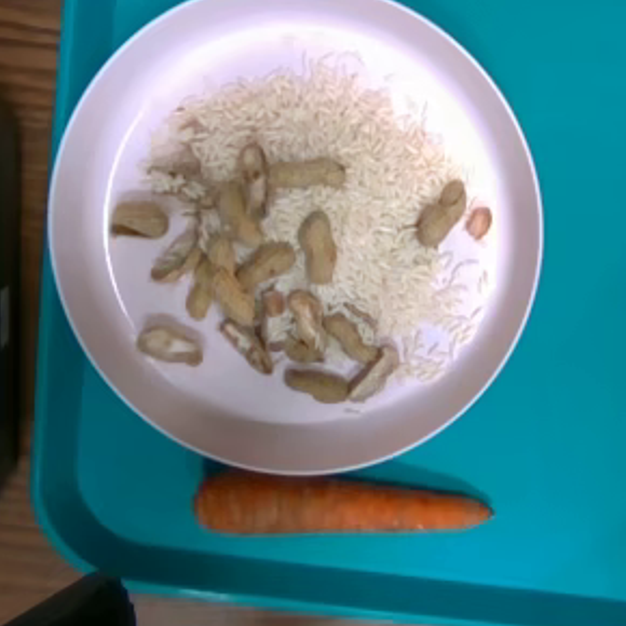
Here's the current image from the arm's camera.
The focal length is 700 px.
Size comparison in the real world: which is bigger, the white bowl at pixel [255, 26] or the orange carrot?
Answer: the white bowl
vertically in the picture, does the white bowl at pixel [255, 26] go down or up to reach the orange carrot?
Answer: down
